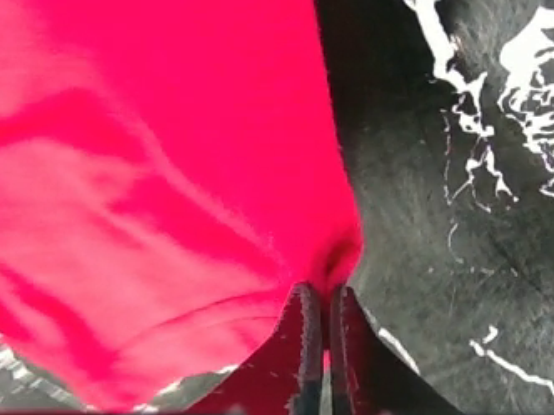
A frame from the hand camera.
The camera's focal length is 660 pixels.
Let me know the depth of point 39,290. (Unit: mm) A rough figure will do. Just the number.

226

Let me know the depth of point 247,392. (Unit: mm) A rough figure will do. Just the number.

87

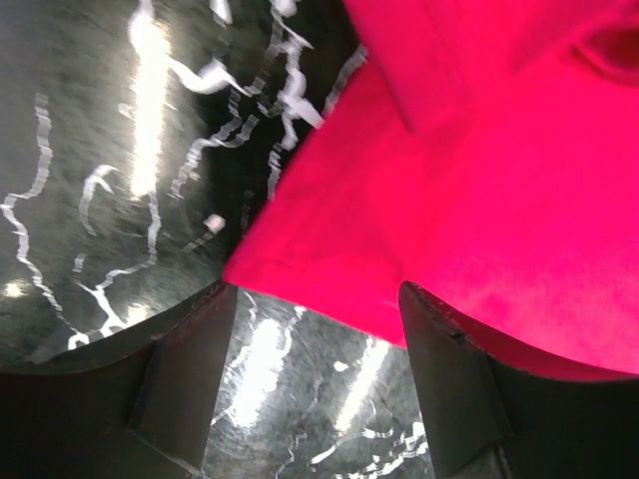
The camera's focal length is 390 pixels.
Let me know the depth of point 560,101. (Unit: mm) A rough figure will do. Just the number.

123

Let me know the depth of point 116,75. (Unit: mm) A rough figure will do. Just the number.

111

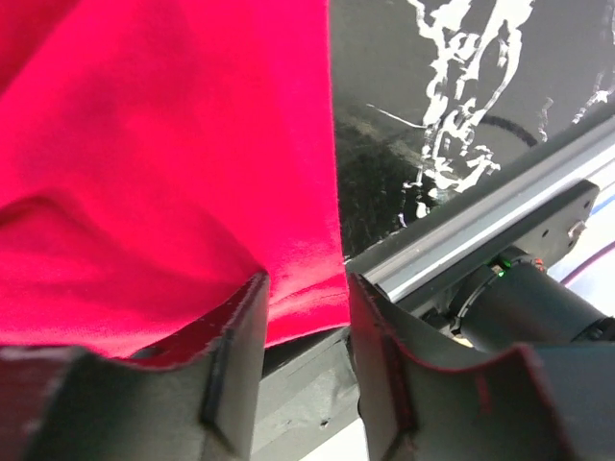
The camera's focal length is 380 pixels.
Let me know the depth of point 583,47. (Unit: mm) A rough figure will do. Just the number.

172

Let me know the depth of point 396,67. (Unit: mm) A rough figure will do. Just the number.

128

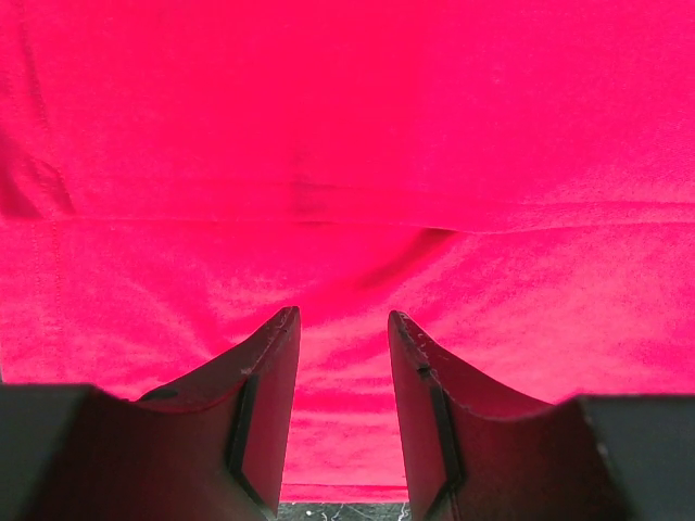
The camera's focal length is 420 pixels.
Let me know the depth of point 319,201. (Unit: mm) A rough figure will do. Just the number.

163

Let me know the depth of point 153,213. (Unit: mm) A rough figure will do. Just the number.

158

